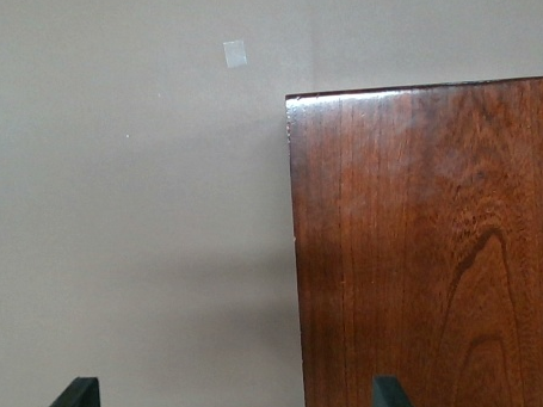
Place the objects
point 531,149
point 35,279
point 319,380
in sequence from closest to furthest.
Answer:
point 531,149 < point 319,380 < point 35,279

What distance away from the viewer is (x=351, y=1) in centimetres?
54.6

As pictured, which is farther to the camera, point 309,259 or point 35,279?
point 35,279

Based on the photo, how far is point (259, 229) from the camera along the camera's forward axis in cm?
57.9

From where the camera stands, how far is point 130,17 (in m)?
0.555

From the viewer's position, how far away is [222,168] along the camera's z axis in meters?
0.573

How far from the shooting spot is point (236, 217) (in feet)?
1.900

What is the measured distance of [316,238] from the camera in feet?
1.209

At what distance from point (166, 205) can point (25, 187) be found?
0.184m

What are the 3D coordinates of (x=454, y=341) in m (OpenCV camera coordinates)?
(0.149, 0.113, 0.374)

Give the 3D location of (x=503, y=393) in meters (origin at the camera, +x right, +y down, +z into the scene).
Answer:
(0.192, 0.158, 0.378)

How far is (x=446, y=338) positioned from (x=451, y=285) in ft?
0.146

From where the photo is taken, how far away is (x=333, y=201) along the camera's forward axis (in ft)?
1.197

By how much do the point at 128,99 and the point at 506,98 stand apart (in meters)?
0.416

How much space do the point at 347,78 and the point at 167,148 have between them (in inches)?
9.22

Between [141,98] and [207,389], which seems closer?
[141,98]

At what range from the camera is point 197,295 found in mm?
592

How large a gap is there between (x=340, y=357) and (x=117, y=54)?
432 mm

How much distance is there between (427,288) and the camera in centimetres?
37.0

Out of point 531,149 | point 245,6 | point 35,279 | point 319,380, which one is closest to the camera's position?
point 531,149

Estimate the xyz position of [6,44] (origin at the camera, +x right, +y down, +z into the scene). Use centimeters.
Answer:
(-32.4, -19.4, 56.5)

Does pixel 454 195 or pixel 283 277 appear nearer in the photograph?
pixel 454 195

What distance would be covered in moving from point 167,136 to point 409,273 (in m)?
0.342
